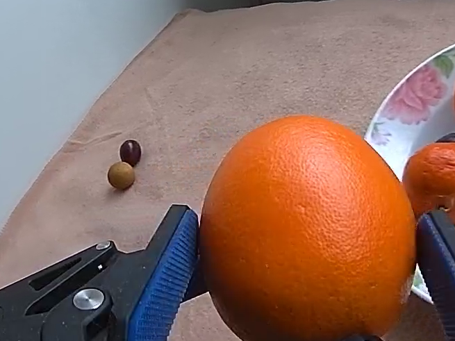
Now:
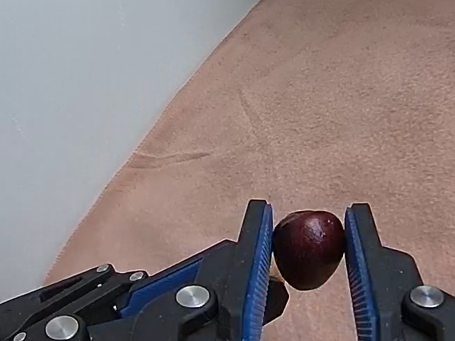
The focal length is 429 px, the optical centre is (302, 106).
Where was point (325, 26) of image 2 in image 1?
[208, 38]
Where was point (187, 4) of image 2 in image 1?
[109, 27]
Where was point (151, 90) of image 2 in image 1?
[81, 93]
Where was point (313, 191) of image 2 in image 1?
[188, 140]
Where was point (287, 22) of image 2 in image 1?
[183, 39]
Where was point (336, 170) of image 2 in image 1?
[204, 124]
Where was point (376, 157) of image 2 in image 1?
[230, 112]
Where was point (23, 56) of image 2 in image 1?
out of view
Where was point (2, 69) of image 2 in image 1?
out of view
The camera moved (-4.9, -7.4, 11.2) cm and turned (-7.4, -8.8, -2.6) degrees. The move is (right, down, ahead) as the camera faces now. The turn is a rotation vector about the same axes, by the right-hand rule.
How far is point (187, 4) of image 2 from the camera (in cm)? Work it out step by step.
In image 1: (109, 27)
Lens distortion: too large to triangulate
Estimated depth ≈ 39.3 cm
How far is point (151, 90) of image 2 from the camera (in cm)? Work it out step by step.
In image 1: (81, 93)
Lens distortion: too large to triangulate
Estimated depth ≈ 38.5 cm
